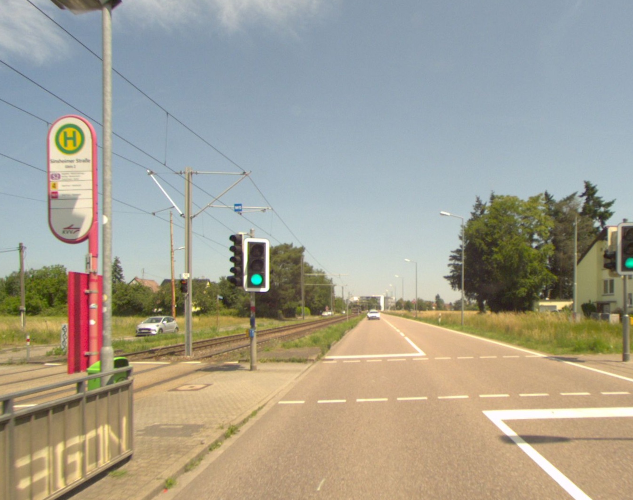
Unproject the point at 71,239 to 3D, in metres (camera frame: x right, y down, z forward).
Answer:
(-2.55, -0.07, 5.12)

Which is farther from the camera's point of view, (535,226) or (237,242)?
(535,226)

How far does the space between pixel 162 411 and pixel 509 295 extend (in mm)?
52521

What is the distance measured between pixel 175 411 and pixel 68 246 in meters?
3.69

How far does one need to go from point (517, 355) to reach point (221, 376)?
964cm

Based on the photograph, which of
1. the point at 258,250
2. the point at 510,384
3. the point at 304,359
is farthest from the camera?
the point at 304,359

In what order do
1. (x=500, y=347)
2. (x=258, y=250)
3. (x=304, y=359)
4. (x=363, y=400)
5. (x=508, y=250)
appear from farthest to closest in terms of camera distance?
1. (x=508, y=250)
2. (x=500, y=347)
3. (x=304, y=359)
4. (x=258, y=250)
5. (x=363, y=400)

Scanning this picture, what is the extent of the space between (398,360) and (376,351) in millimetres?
1860

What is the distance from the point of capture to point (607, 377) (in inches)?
345

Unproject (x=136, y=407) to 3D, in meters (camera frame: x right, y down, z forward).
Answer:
(-3.24, 2.93, 8.17)

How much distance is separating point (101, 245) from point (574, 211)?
2812 inches

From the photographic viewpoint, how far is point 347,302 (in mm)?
45606

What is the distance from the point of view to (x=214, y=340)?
1036 inches

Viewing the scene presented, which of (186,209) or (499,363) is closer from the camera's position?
(499,363)

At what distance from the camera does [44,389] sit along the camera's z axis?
10388mm

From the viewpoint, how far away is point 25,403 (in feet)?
29.1

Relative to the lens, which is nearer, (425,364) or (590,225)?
(425,364)

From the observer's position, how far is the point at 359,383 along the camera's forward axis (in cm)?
952

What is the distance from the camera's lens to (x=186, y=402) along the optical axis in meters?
8.29

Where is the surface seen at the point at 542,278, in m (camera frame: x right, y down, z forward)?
(28.72, 3.42, 50.72)

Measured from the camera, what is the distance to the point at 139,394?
30.7 ft

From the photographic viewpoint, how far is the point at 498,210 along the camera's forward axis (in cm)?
5952

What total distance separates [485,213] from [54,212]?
79448 mm
